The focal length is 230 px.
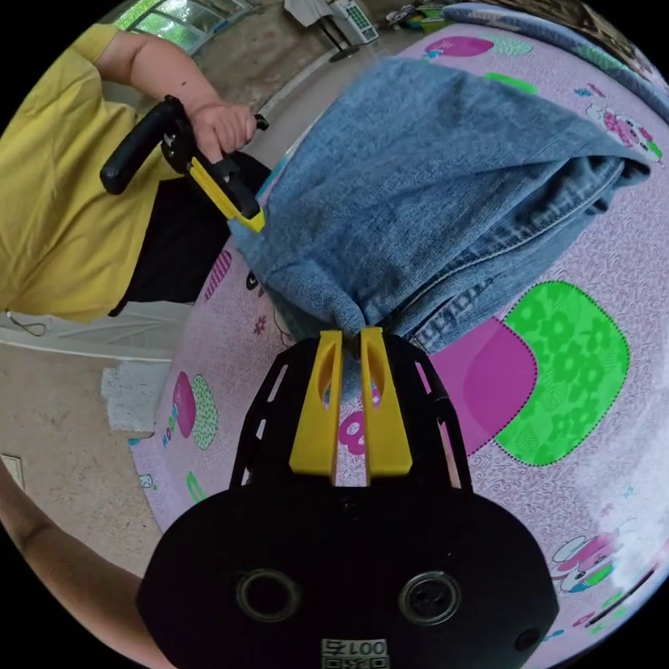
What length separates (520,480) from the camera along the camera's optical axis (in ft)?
0.481

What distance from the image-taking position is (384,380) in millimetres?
85

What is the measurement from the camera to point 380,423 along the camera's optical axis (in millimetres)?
71

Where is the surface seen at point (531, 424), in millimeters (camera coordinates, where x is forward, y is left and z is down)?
(152, -182, 84)

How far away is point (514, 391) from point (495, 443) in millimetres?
53

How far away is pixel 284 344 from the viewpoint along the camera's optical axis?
247mm

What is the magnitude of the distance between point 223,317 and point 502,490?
410 millimetres

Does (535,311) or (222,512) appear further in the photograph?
(535,311)

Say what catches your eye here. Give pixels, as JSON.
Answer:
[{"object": "pink patterned mat", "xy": [604, 438]}]

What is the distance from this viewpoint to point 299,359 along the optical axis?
9.8cm

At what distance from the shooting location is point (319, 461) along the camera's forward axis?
0.061 m

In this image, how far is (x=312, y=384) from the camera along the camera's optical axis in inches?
3.38

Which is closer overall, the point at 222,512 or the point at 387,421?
the point at 222,512

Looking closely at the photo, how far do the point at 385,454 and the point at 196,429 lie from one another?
0.436m

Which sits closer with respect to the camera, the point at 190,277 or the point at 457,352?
the point at 457,352

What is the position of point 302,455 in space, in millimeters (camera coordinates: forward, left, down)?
(63, 10, 36)

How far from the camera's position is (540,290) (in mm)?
154

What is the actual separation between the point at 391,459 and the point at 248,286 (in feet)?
0.926
